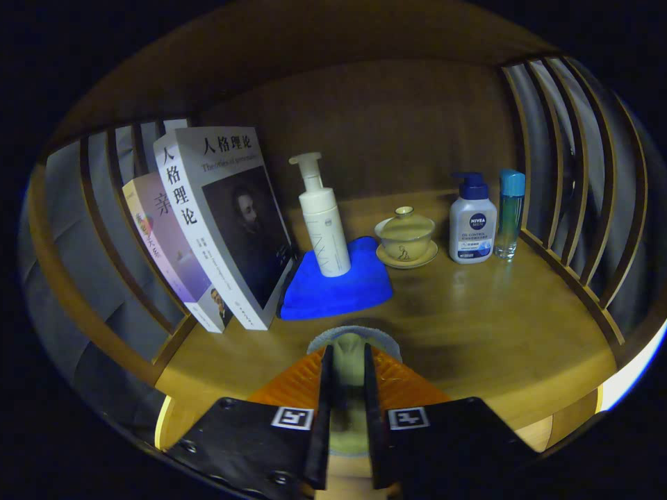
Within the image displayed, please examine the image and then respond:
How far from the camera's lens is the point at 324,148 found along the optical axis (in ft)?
1.010

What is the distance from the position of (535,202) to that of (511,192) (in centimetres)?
10.0

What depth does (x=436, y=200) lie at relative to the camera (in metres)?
0.321

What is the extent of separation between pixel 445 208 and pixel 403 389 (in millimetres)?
323

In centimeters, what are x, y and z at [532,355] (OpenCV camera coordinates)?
(17.9, 10.9, 12.2)

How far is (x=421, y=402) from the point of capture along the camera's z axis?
0.213ft

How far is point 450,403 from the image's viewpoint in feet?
0.179

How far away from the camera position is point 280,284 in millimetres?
301

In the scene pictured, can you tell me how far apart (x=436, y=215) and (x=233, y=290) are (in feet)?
1.027

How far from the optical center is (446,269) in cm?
27.7

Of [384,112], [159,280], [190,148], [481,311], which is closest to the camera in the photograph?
[190,148]

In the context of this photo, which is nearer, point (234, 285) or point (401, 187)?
point (234, 285)

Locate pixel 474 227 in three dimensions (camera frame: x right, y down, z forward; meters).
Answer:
(0.172, -0.034, 0.241)

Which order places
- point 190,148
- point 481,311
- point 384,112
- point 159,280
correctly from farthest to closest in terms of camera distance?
1. point 384,112
2. point 159,280
3. point 481,311
4. point 190,148

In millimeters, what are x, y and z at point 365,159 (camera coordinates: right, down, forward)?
(44, -153, 308)

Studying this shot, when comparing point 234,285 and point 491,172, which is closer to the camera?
point 234,285

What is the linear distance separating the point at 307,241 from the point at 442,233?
9.03 inches

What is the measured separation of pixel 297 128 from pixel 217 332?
0.348 meters

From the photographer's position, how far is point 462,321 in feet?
0.635

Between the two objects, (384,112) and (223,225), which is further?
(384,112)

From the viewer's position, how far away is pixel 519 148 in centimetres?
22.6

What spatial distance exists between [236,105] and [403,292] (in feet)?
1.364

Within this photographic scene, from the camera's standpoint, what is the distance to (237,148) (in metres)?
0.230
